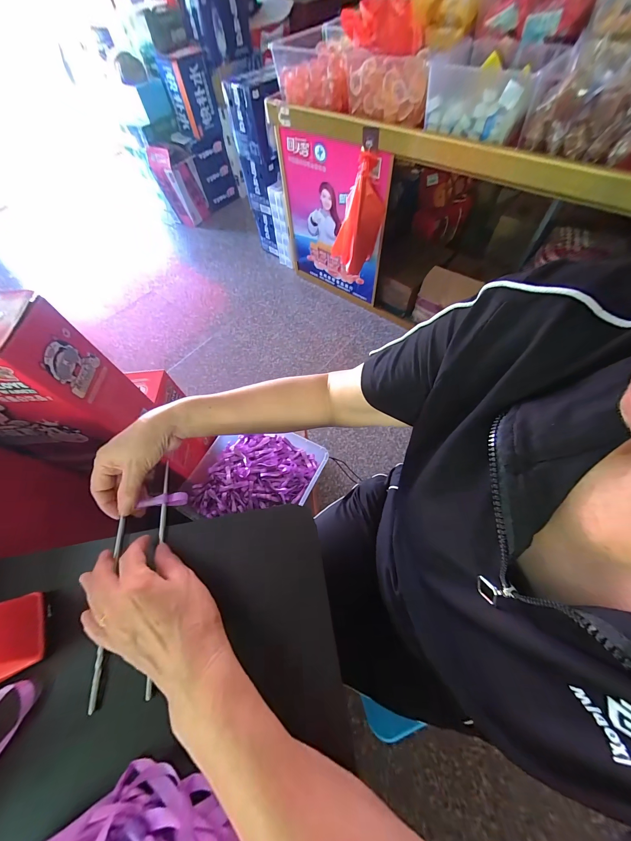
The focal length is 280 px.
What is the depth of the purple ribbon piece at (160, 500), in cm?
33.6
